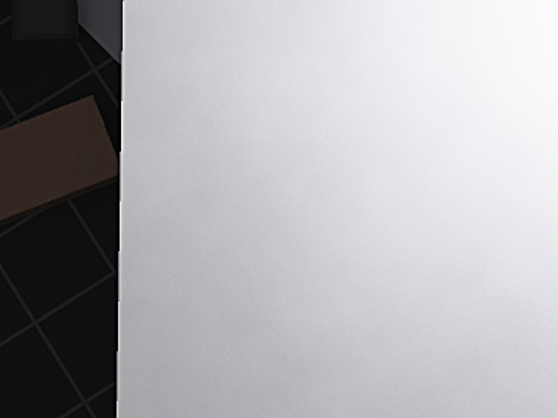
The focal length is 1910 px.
The estimated depth of the box @ (25, 167) from the camera is 113 cm.
From the look of it, point (365, 22) is 68 cm from the camera.
The real-world distance between point (413, 357) and the box @ (25, 167) is approximately 52 cm.
The camera is separated from point (78, 155) by 114 cm.
Straight-line distance, point (78, 155) to point (341, 406): 51 cm.
In camera coordinates, point (341, 406) has a depth of 66 cm.
